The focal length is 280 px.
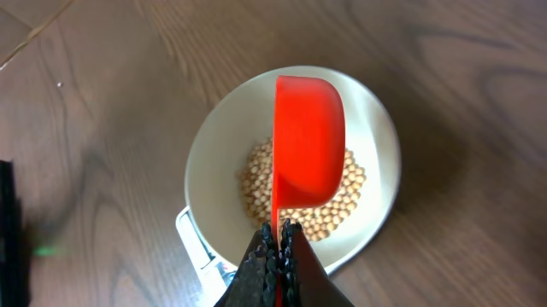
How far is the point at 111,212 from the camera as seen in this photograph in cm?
39.1

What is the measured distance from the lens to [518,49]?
10.71 inches

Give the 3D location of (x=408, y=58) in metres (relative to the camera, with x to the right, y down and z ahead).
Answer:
(0.156, -0.106, 0.311)

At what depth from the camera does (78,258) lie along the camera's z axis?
38.4 centimetres

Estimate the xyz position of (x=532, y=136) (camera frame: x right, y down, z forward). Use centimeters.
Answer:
(23.1, -1.3, 24.2)

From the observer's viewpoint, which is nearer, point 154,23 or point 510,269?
point 510,269

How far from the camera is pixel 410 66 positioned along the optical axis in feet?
1.008

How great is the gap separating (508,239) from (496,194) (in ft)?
0.120

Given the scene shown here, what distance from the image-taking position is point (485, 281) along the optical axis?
219mm

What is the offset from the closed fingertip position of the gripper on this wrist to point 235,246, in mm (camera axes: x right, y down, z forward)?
(-27, 39, 120)

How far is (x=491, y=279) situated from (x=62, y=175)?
58.2 centimetres

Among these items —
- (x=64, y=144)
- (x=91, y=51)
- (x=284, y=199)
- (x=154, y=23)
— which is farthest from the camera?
(x=91, y=51)

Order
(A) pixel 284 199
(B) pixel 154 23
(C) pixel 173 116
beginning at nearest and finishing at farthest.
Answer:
(A) pixel 284 199 < (C) pixel 173 116 < (B) pixel 154 23

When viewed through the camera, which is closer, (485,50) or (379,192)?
(379,192)

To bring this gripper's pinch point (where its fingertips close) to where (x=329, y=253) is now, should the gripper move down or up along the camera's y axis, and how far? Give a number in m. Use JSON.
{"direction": "down", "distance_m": 0.039}

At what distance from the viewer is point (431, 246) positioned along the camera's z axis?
0.789ft

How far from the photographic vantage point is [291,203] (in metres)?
0.107

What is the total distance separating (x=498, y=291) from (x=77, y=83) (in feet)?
2.306

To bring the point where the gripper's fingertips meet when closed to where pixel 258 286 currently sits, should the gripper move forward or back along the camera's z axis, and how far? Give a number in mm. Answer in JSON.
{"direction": "back", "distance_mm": 30}

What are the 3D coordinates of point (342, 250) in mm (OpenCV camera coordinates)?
(48, 67, 188)

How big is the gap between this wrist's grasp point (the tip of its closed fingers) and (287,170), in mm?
30

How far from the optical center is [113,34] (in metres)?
0.568

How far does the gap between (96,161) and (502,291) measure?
52.4cm

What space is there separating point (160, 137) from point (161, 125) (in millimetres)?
20

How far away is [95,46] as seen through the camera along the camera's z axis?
22.72 inches

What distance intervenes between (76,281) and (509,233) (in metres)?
0.491
